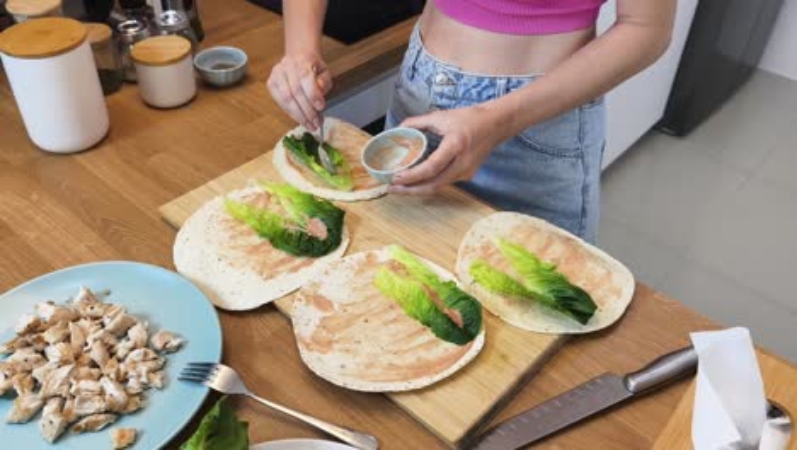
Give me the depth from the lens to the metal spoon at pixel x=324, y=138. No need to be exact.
Somewhere near 1.4 meters.
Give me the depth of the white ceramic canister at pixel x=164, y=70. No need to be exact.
Somewhere near 1.5 meters.
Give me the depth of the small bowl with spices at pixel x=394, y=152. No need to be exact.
Somewhere near 1.3 meters.
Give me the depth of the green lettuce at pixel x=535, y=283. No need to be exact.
Somewhere near 1.2 meters.
